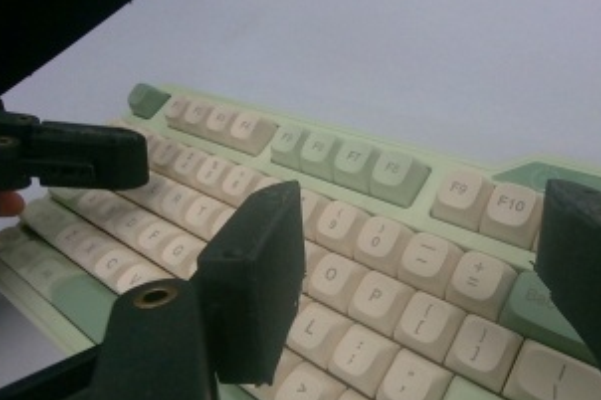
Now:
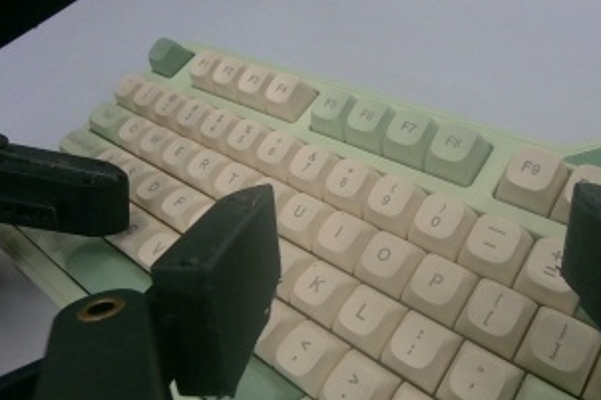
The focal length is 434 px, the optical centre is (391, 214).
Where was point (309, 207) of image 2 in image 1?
hidden
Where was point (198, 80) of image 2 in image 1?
[172, 121]
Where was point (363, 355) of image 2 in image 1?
[313, 366]
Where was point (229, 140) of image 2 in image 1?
[199, 175]
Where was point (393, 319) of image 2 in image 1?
[337, 332]
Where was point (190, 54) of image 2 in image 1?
[166, 96]
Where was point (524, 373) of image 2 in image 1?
[452, 374]
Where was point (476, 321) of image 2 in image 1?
[409, 330]
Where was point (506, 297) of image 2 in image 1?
[435, 307]
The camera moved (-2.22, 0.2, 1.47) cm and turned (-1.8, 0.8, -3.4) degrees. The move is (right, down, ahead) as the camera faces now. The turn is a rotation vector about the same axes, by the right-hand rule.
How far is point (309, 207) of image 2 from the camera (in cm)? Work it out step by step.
Match in image 1: hidden, so can't triangulate
Estimated depth: about 15.5 cm
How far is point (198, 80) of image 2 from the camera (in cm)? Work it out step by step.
Match in image 1: (172, 121)
Lens distortion: small
Corrected for the turn = (172, 121) rotated by (1.8, -0.8, 3.4) degrees = (169, 93)
Disparity in x = 169 - 198 = -29 px
Pixels from centre = 169 - 391 = -222 px
Depth = (focal length * move right - pixels from centre * move ahead) / disparity = (434 * (-2.22) - (-222) * 1.47) / (-29) = (-963.48 - (-326.34)) / (-29) = -637.14 / (-29) = 22.0 cm
